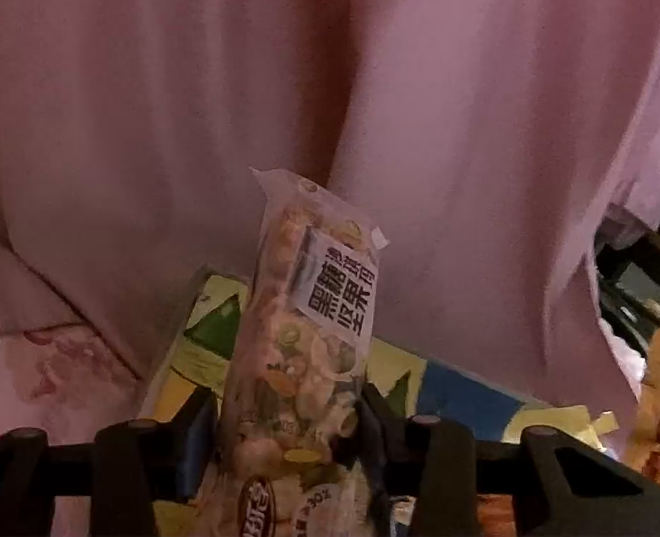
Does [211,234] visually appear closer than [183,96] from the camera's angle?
No

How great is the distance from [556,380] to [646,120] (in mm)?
445

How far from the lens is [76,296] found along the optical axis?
29.5cm

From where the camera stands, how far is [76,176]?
283mm

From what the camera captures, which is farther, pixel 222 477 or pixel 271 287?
pixel 271 287

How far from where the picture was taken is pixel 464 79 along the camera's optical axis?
0.34m

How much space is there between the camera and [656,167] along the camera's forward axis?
2.155 feet

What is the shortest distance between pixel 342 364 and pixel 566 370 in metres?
0.41

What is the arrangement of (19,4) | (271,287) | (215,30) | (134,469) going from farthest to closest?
(215,30), (19,4), (271,287), (134,469)

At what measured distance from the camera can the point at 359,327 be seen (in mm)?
151

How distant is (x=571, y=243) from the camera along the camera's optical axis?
16.73 inches

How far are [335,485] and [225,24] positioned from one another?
0.898ft

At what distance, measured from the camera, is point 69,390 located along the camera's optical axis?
0.24 metres

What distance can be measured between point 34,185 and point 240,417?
0.22 meters

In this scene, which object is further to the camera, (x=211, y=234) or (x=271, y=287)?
(x=211, y=234)

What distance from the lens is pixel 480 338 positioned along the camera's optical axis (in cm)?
47.3

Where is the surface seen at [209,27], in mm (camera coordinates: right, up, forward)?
(-70, 145, 291)

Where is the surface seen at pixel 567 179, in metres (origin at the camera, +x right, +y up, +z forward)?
(0.196, 0.072, 0.403)

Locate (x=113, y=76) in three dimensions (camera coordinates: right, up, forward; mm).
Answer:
(-119, 108, 267)

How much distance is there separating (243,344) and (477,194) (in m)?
0.33

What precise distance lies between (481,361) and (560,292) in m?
0.10

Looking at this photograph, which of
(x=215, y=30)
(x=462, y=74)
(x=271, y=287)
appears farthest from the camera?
(x=462, y=74)

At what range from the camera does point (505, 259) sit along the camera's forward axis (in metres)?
0.45
